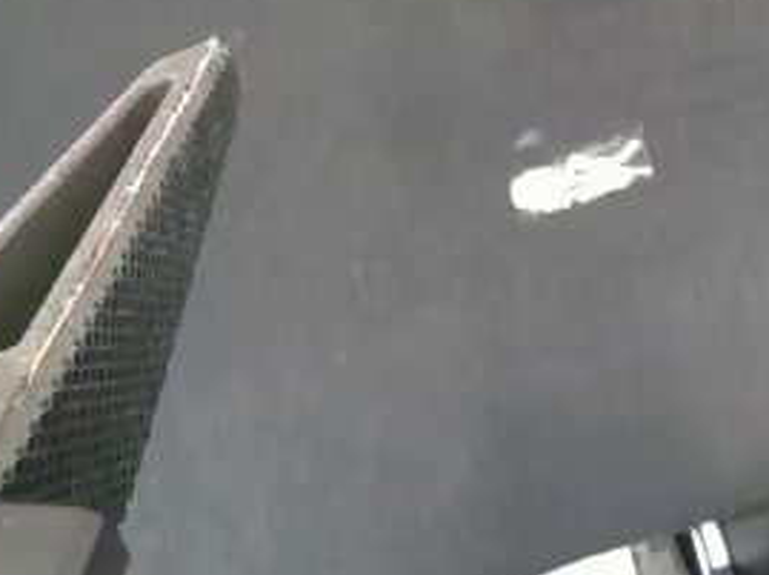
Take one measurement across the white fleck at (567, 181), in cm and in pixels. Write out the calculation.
Actual size ≈ 6.0 cm
Edges: (513, 202), (647, 151)
Size in the image = √((647 - 513)² + (202 - 151)²) = 143 px
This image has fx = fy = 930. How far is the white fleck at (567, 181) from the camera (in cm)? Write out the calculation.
Depth = focal length × actual size / size in the image = 930 × 6.0 / 143 = 39.0 cm
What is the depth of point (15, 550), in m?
0.06
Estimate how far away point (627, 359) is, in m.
0.37
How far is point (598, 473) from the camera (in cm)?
36.3
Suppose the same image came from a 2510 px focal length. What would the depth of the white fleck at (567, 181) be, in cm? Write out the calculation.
Depth = focal length × actual size / size in the image = 2510 × 6.0 / 143 = 105.3 cm
